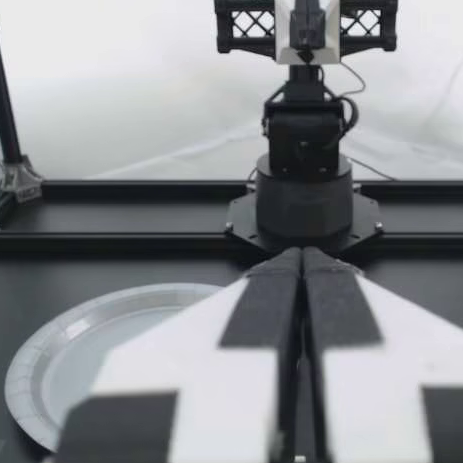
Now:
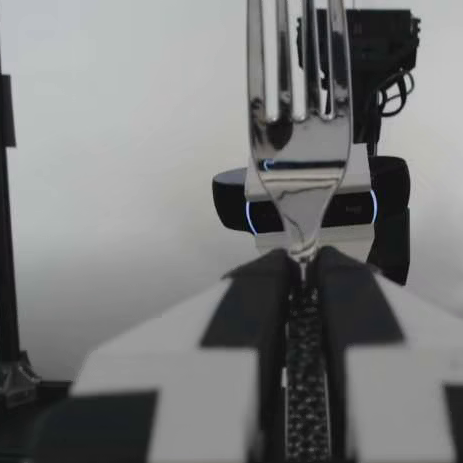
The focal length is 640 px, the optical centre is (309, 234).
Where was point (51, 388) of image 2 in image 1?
[53, 186]
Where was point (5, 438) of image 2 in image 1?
[22, 223]
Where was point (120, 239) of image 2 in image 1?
[98, 53]
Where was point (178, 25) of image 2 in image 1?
out of view
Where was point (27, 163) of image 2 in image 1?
out of view
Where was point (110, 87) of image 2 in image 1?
out of view
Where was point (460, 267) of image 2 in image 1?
[402, 71]
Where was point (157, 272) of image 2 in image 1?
[134, 83]
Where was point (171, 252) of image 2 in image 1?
[145, 64]
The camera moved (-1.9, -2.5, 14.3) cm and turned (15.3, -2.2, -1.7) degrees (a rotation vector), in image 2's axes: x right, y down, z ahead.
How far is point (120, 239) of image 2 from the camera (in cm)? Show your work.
In image 1: (98, 53)
Lens distortion: small
With the camera's turn undone = (98, 53) rotated by (-15.3, 2.2, 1.7) degrees = (135, 224)
Parallax in x = 135 − 120 = 15 px
Pixels from centre = 135 − 309 = -174 px
Depth = (focal length × move right − pixels from centre × move ahead) / parallax = (640 × (-1.9) − (-174) × 14.3) / 15 = (-1216 − (-2488.2)) / 15 = 1272.2 / 15 = 84.8 cm
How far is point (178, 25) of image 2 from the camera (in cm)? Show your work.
In image 1: out of view, so can't triangulate
Depth ≈ 80.8 cm
